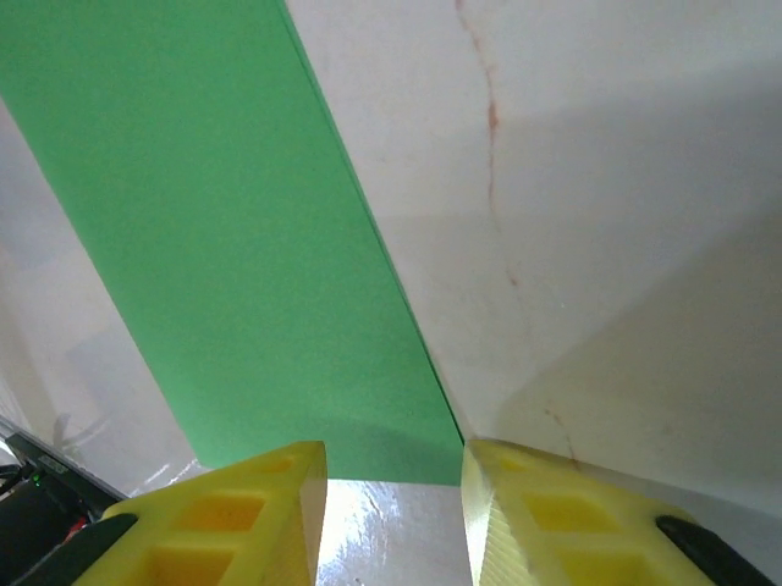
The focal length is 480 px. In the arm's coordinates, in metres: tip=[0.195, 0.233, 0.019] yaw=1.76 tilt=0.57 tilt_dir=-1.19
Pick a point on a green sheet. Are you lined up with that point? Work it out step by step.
Green sheet: pixel (172, 116)
Spot straight below the gripper: (418, 434)
Offset right in the picture ≈ -0.058 m
Offset up in the picture ≈ 0.057 m
Picture right, in the arm's axes = (cos(yaw), sin(yaw)) = (cos(1.76), sin(1.76)) = (-0.188, 0.982)
Picture up, in the arm's axes = (-sin(yaw), cos(yaw)) = (-0.982, -0.188)
Move = offset right × picture right + offset up × picture up = -0.058 × (-0.188, 0.982) + 0.057 × (-0.982, -0.188) = (-0.045, -0.068) m
New position = tip + move = (0.195, 0.233) + (-0.045, -0.068) = (0.150, 0.165) m
Distance to move = √((-0.045)² + (-0.068)²) = 0.082 m
Lined up (within 0.02 m)? 0.082 ≥ 0.02, so no
